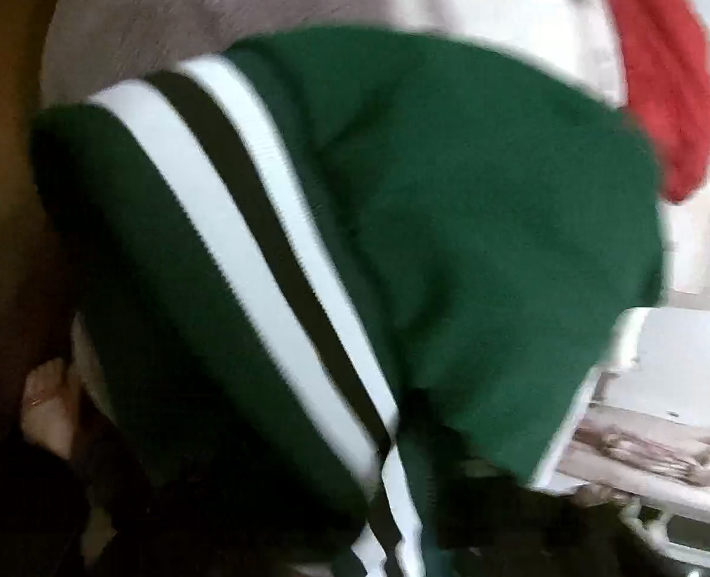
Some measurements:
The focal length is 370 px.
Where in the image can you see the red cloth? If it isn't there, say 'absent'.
(664, 96)
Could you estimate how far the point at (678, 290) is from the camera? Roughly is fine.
1.4 m.
